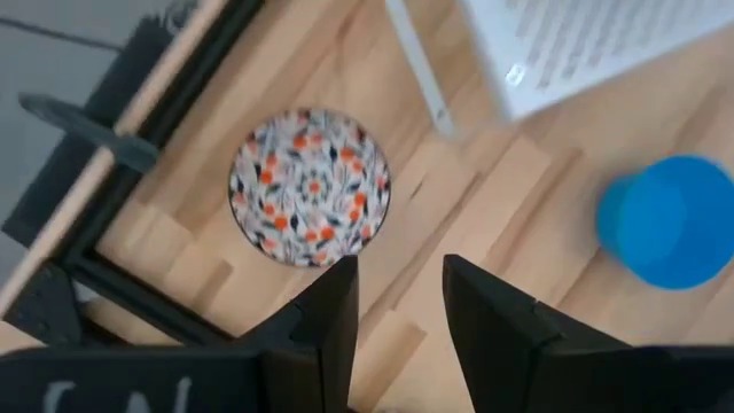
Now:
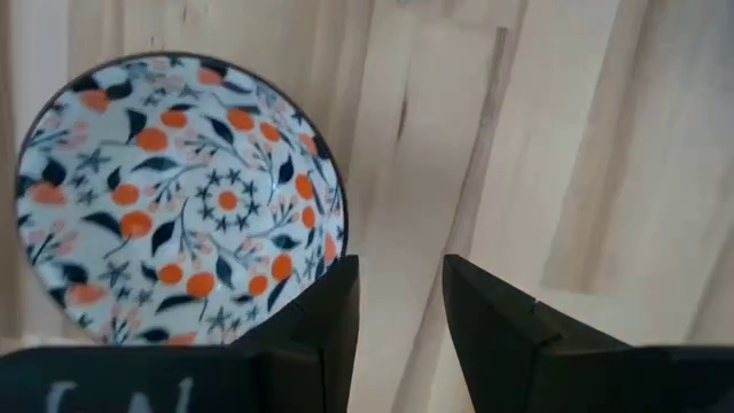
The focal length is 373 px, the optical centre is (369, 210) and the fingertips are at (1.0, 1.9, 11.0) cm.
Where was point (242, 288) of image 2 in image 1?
[301, 234]
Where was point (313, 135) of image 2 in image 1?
[386, 180]
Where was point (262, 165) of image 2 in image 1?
[341, 179]
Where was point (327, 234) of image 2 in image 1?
[366, 225]
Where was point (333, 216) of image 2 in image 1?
[375, 218]
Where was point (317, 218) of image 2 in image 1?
[360, 217]
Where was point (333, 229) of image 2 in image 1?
[373, 223]
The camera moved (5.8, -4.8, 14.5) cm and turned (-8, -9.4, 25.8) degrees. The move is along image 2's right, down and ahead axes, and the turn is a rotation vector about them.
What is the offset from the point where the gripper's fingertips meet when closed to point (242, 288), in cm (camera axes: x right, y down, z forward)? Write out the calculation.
In image 1: (301, 234)
Lens distortion: small
Without the rotation = (301, 234) rotated by (8, 9.4, -25.8) degrees = (367, 197)
Shift in x = 367 - 242 = 125 px
Pixels from centre = 367 - 369 = -2 px
Depth = (focal length · move right - pixels from centre · move ahead) / shift = (373 · 5.8 - (-2) · 14.5) / 125 = (2163.4 - (-29)) / 125 = 2192.4 / 125 = 17.5 cm
Right of the camera = (x - centre x) · depth / focal length = (242 - 369) · 17.5 / 373 = -6.0 cm
Down from the camera = (y - centre y) · depth / focal length = (288 - 210) · 17.5 / 373 = 3.7 cm
Offset = (right, down, depth) - fingertips = (-6.0, 3.7, 17.5) - (1.0, 1.9, 11.0) = (-7.0, 1.8, 6.5) cm
Is that point where the fingertips would close? no
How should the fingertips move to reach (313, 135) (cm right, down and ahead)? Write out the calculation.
In image 1: (386, 180)
Lens distortion: small
Without the rotation = (386, 180) rotated by (8, 9.4, -25.8) degrees = (420, 109)
Shift in x = 420 - 313 = 107 px
Pixels from centre = 420 - 369 = 51 px
Depth = (focal length · move right - pixels from centre · move ahead) / shift = (373 · 5.8 - 51 · 14.5) / 107 = (2163.4 - 739.5) / 107 = 1423.9 / 107 = 13.3 cm
Right of the camera = (x - centre x) · depth / focal length = (313 - 369) · 13.3 / 373 = -2.0 cm
Down from the camera = (y - centre y) · depth / focal length = (135 - 210) · 13.3 / 373 = -2.7 cm
Offset = (right, down, depth) - fingertips = (-2.0, -2.7, 13.3) - (1.0, 1.9, 11.0) = (-3.0, -4.6, 2.3) cm
Is that point where the fingertips would close? no
